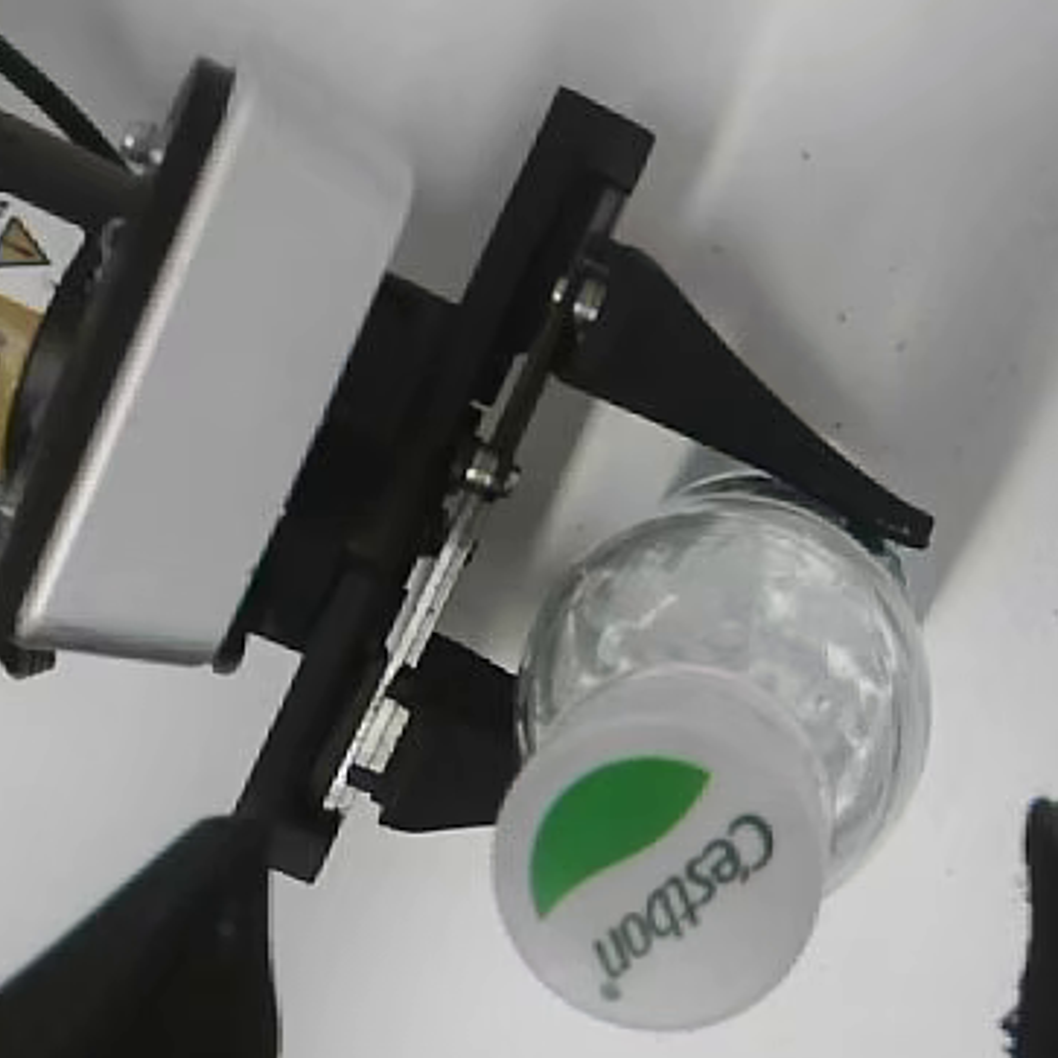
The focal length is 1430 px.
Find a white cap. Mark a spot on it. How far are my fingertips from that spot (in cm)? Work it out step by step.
Where the fingertips would meet: at (649, 925), depth ~ 12.1 cm
White cap: at (665, 832), depth ~ 12.7 cm
Forward = object depth - fingertip depth = 12.7 - 12.1 = 0.6 cm
Right of the fingertips ~ 0.1 cm
Down from the fingertips ~ -0.7 cm
Distance = sqrt(forward**2 + right**2 + down**2) = sqrt(0.6**2 + 0.1**2 + (-0.7)**2) = 0.9 cm
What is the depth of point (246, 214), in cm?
15.9
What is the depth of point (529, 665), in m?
0.206
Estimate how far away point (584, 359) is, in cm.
23.7
